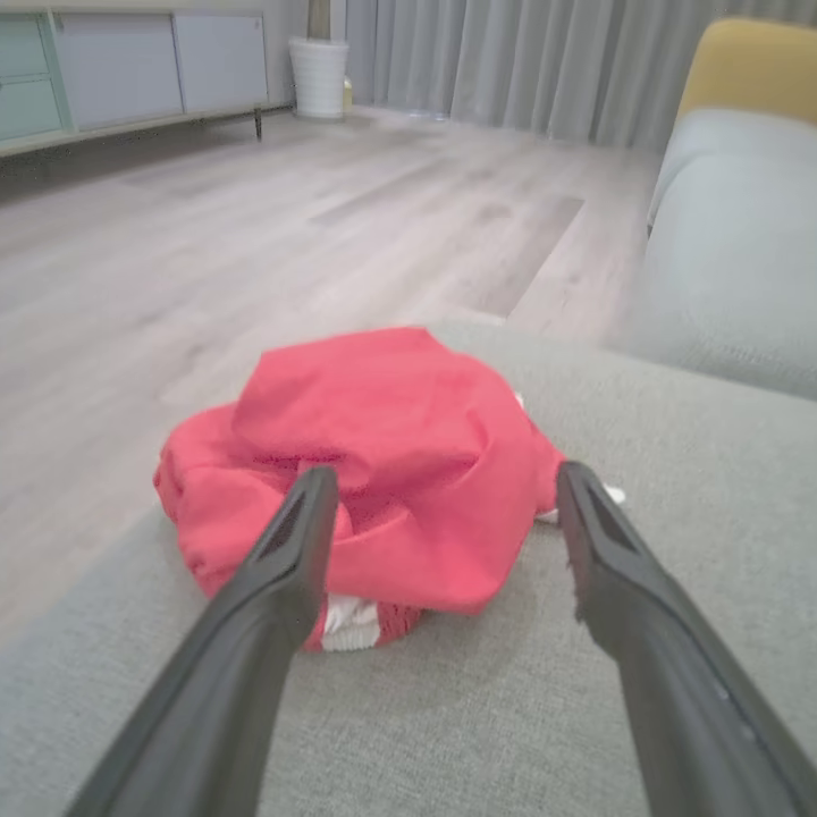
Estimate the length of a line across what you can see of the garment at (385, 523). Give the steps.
Actual size: about 12.4 cm
Edges: (256, 367), (459, 612)
Apparent size = sqrt((459 - 256)^2 + (612 - 367)^2) = 318 px
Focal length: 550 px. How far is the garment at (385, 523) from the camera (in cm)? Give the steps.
Distance = focal length * actual size / apparent size = 550 * 12.4 / 318 = 21.4 cm
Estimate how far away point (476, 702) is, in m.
0.189
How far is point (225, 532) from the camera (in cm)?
19.4
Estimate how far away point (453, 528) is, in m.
0.204
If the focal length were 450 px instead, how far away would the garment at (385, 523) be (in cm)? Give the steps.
Distance = focal length * actual size / apparent size = 450 * 12.4 / 318 = 17.5 cm
